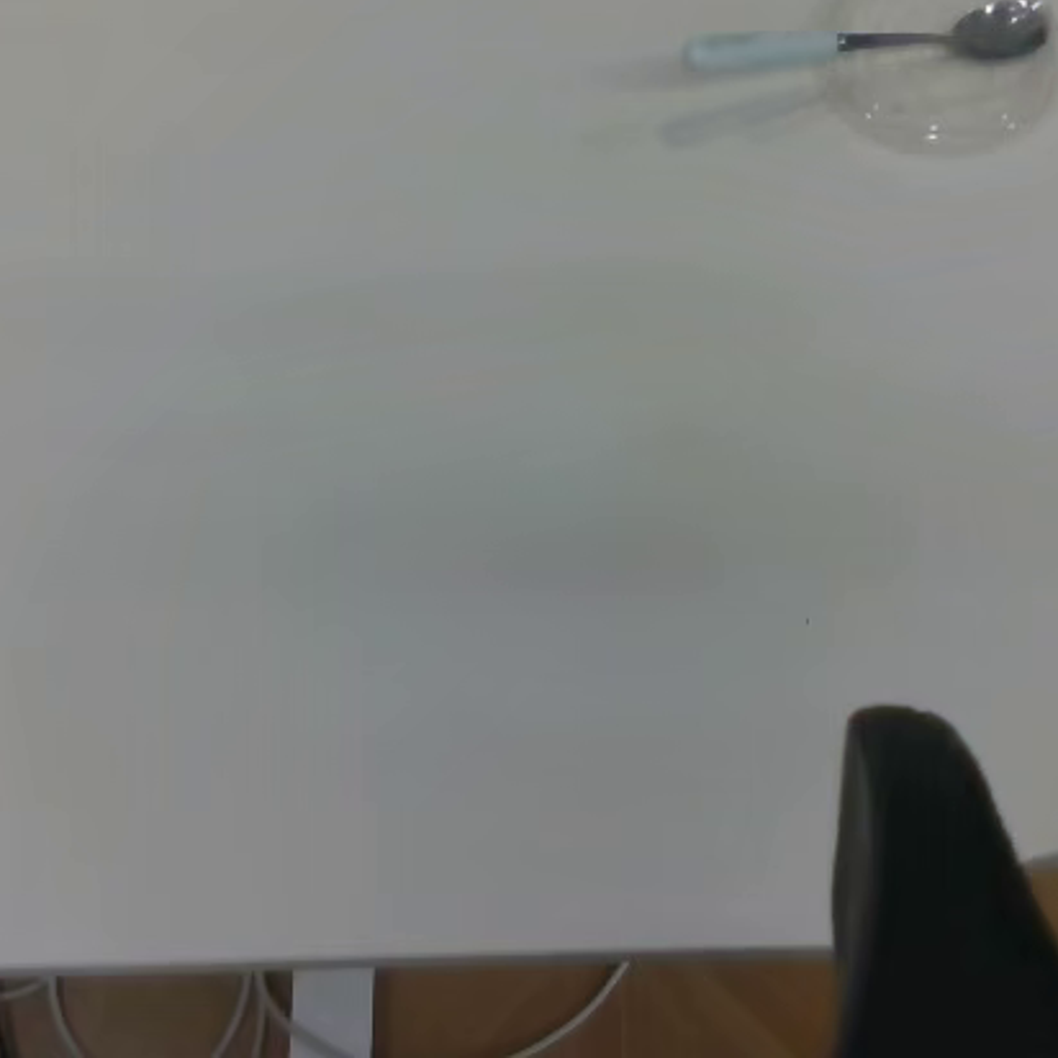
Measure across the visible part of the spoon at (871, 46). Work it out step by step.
Actual span ≈ 13.2 cm
Endpoints: (690, 69), (1049, 24)
Span in pixels = sqrt((1049 - 690)^2 + (69 - 24)^2) = 362 px
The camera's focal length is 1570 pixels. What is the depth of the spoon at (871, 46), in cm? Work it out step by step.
Distance = focal length * actual span / span in pixels = 1570 * 13.2 / 362 = 57.2 cm
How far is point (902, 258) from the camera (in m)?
0.539
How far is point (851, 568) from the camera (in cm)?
49.1
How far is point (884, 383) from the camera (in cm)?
51.8
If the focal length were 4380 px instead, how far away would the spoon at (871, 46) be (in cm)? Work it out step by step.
Distance = focal length * actual span / span in pixels = 4380 * 13.2 / 362 = 159.7 cm
